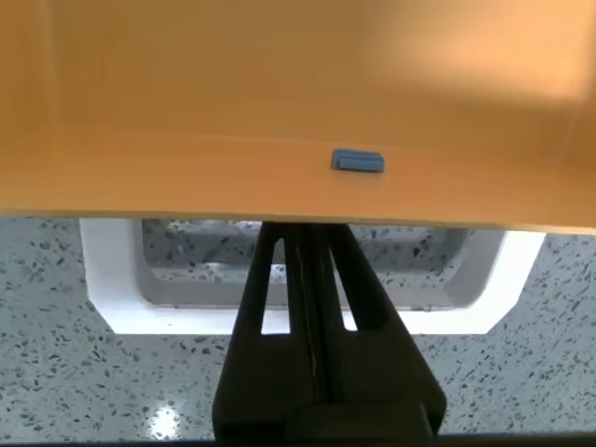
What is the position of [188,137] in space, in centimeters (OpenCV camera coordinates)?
(-3.7, -2.9, 13.3)

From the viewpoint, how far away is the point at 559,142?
15.6cm

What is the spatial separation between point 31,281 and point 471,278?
16.8 centimetres

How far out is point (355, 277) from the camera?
0.317 feet

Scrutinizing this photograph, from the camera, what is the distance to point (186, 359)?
173 millimetres

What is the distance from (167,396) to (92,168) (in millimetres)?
126

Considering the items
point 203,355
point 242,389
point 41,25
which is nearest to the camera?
point 242,389

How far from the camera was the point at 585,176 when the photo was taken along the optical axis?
13.9 centimetres

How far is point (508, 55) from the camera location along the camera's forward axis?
0.468 feet

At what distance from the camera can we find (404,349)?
0.254ft

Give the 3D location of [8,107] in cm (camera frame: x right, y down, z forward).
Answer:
(-7.5, -3.0, 9.7)

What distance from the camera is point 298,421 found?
0.06 metres

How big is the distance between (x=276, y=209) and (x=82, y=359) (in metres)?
0.13

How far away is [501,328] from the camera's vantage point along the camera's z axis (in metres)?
0.20

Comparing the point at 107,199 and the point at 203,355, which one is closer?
the point at 107,199

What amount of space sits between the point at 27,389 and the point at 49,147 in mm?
120

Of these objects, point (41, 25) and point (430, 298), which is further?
point (430, 298)

